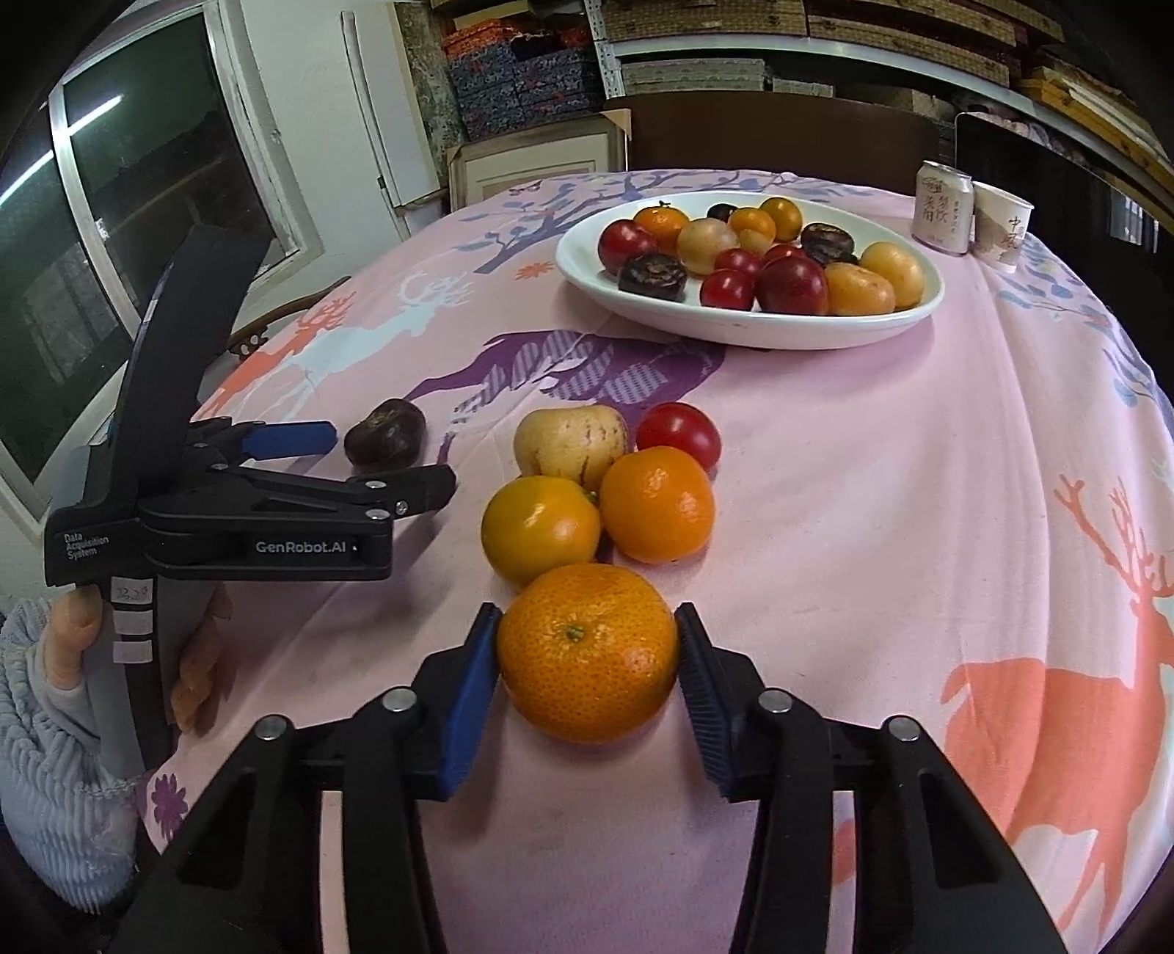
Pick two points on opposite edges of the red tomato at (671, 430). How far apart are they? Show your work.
Real span: about 3.2 cm
Edge pixels: (641, 419), (722, 450)
Span in the image = sqrt((722 - 641)^2 + (450 - 419)^2) = 87 px
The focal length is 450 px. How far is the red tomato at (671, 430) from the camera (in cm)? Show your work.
Distance from the camera = focal length * real span / span in the image = 450 * 3.2 / 87 = 16.6 cm
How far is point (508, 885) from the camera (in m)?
0.09
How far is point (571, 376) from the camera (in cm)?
22.7
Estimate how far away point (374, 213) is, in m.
1.11
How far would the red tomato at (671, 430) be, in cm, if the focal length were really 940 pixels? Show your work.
Distance from the camera = focal length * real span / span in the image = 940 * 3.2 / 87 = 34.6 cm
